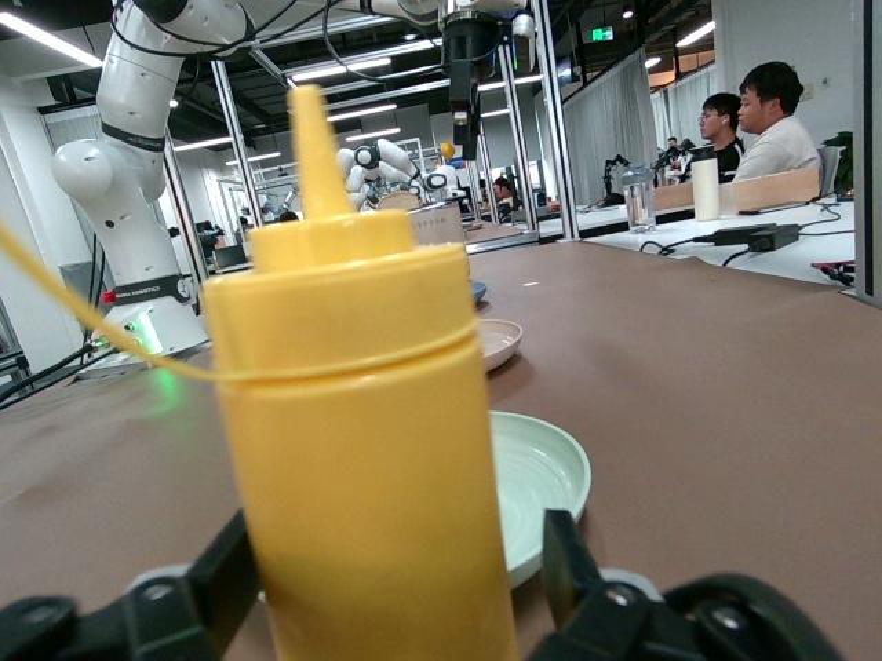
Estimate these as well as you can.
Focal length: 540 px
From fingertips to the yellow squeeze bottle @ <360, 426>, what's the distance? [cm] approx. 7.6 cm
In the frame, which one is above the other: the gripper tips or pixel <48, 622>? the gripper tips
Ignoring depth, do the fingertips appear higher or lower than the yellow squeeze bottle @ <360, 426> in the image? lower
